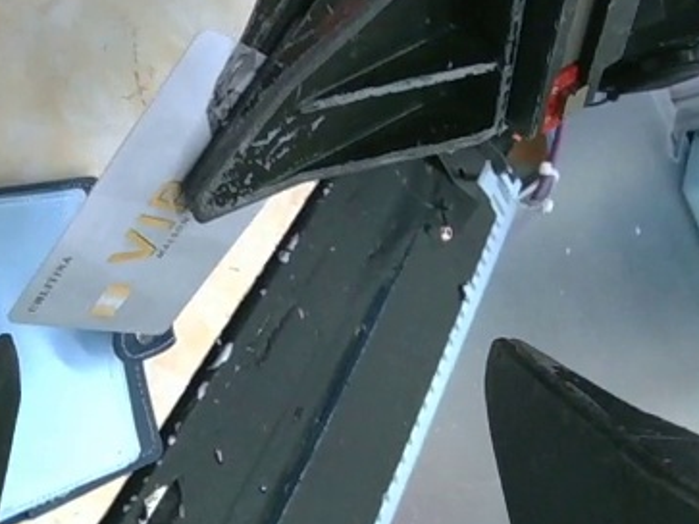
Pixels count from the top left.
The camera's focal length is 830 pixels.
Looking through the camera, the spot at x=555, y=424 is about 12 centimeters away.
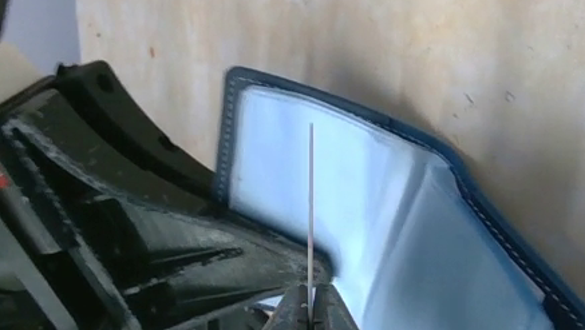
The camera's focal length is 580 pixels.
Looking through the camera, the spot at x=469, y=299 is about 15 centimeters away.
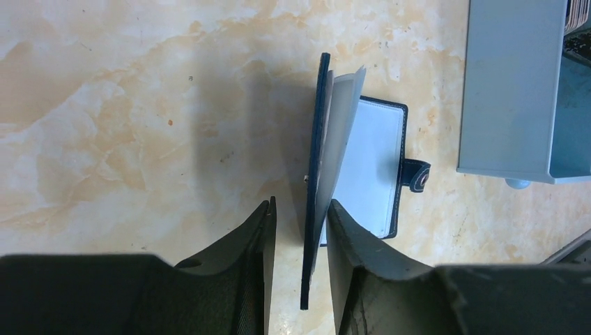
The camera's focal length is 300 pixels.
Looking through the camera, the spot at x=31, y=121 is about 12 centimeters away.
